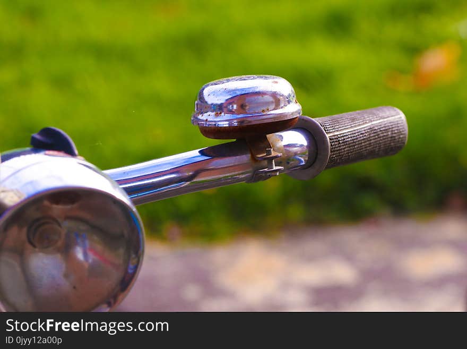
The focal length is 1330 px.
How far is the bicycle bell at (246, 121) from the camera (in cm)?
71.4
